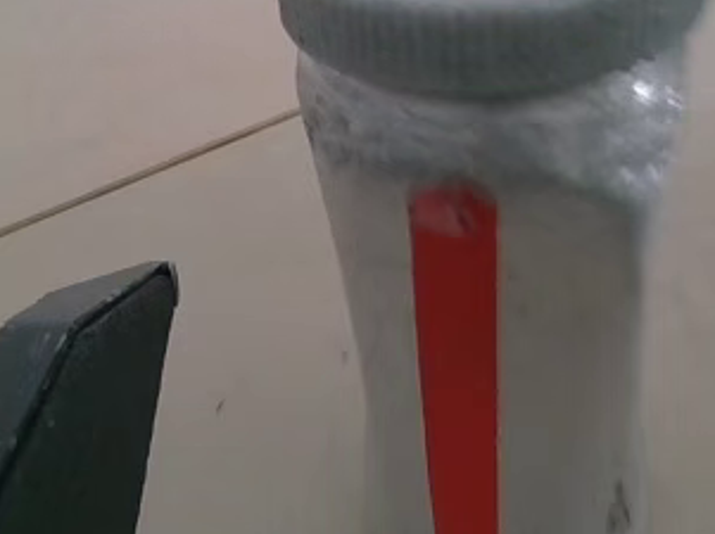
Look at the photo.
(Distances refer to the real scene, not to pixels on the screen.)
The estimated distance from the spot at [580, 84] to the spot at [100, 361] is 5.5 centimetres.
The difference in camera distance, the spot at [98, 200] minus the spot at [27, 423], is 18.3 centimetres.
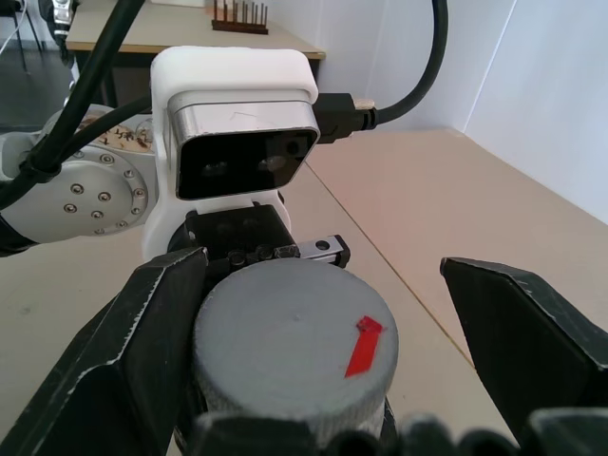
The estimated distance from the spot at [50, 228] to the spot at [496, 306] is 19.7 centimetres.
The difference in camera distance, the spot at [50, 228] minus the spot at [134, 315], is 12.2 centimetres.
